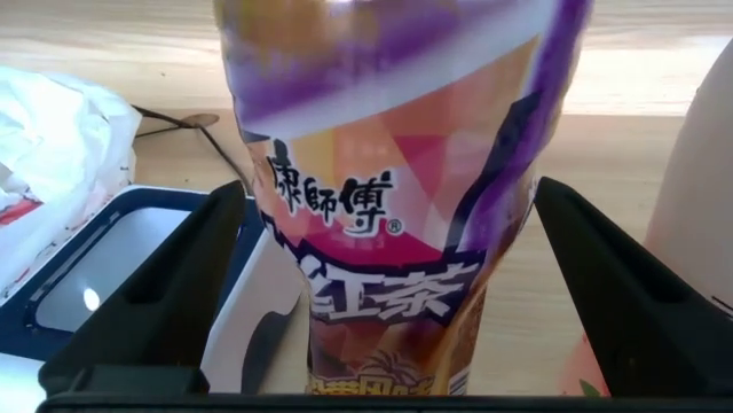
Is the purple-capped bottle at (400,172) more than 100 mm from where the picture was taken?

No

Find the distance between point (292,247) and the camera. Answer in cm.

Around 6.9 cm

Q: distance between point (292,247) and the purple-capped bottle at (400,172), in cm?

Around 2.6 cm

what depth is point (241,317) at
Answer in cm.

Around 15.5 cm

